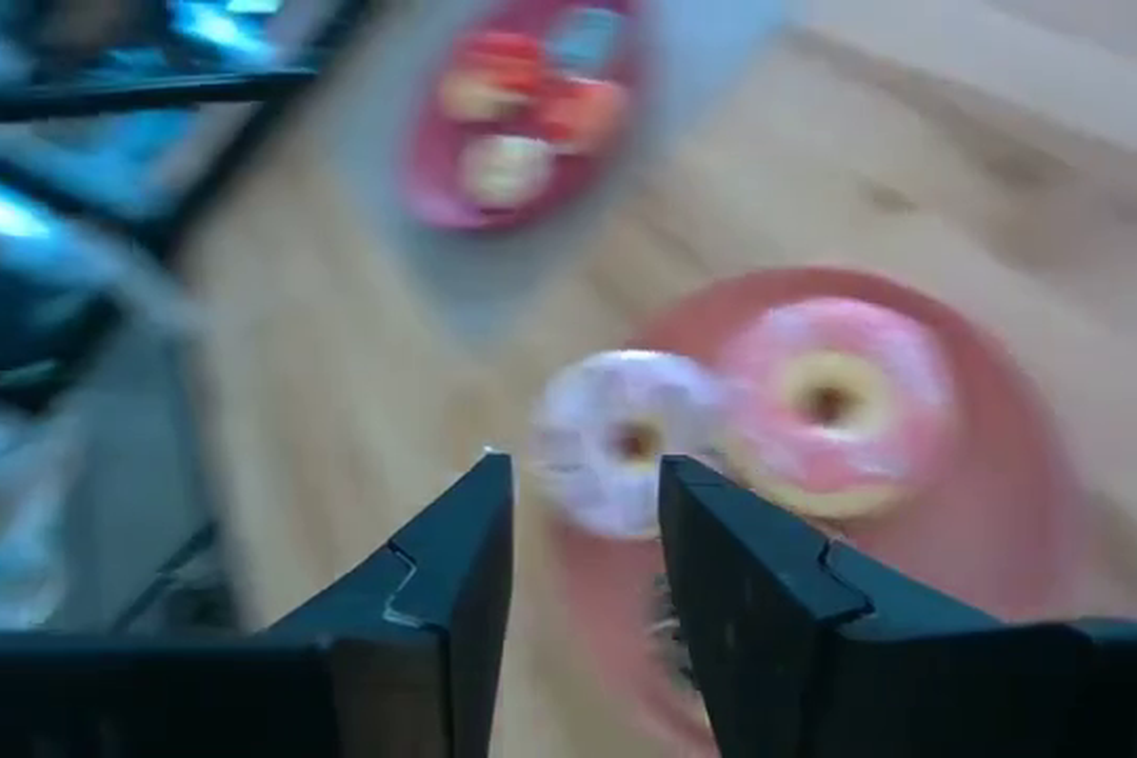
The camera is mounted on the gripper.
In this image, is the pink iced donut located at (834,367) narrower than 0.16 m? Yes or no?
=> yes
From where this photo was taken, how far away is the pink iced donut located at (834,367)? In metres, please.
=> 0.254 m
